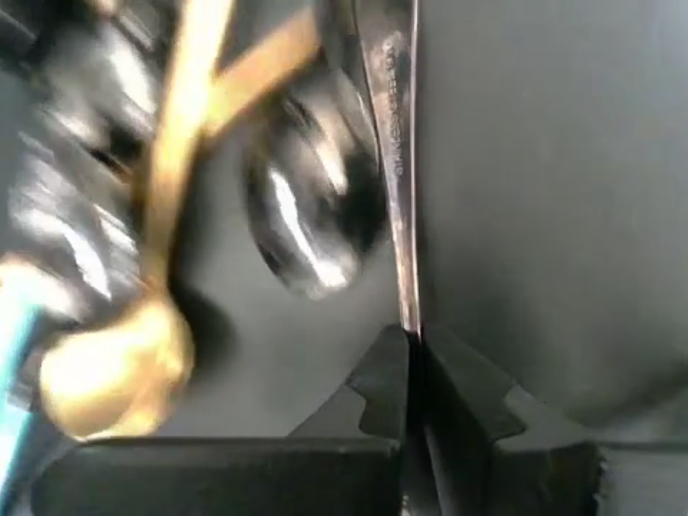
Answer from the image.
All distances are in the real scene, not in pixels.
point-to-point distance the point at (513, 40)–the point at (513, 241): 48 mm.
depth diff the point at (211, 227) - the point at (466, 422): 55 mm.
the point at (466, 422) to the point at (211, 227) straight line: 82 mm.
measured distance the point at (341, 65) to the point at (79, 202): 74 mm.
